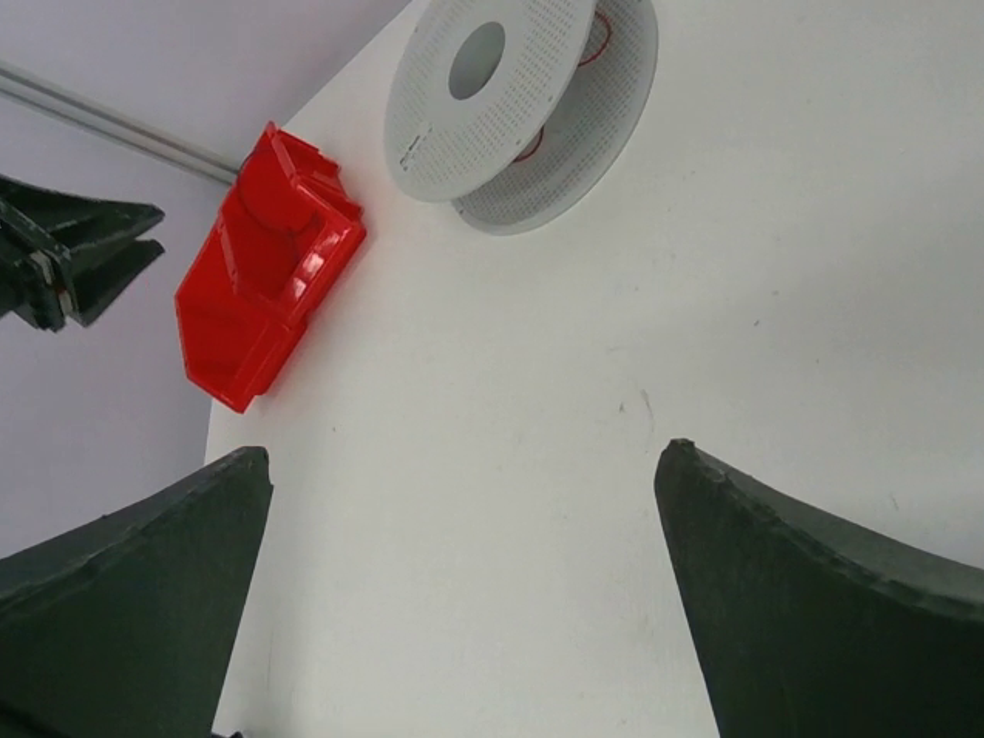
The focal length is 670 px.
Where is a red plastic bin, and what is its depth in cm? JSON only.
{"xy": [286, 235], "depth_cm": 74.5}
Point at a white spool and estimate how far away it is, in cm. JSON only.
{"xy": [522, 81], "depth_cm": 40.1}
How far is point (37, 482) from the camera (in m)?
0.754
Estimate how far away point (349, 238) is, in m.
0.614
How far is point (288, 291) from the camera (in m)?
0.628
